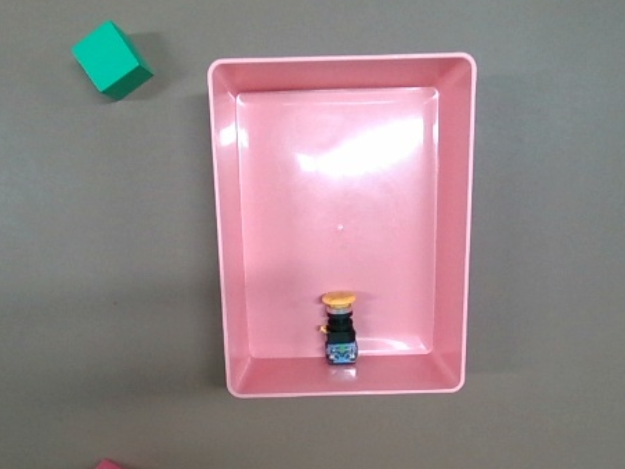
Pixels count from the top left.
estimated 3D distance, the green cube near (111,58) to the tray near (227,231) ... 20.3 centimeters.
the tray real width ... 24.8 centimeters.
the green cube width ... 5.5 centimeters.
